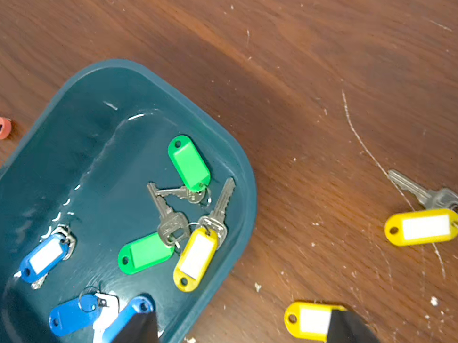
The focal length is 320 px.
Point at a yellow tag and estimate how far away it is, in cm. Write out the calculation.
Position in the image: (201, 248)
Opposite edges: (180, 290), (209, 230)
Size in the image = √((209 − 180)² + (290 − 230)²) = 67 px
Actual size ≈ 5.0 cm
Depth = focal length × actual size / size in the image = 320 × 5.0 / 67 = 23.9 cm
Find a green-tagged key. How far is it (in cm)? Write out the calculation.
Position in the image: (188, 162)
Opposite edges: (175, 137), (203, 189)
Size in the image = √((203 − 175)² + (189 − 137)²) = 59 px
Actual size ≈ 4.9 cm
Depth = focal length × actual size / size in the image = 320 × 4.9 / 59 = 26.6 cm
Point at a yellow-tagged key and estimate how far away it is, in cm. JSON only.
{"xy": [424, 227], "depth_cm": 21.9}
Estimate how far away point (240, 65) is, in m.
0.284
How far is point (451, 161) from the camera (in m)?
0.232
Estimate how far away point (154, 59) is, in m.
0.304
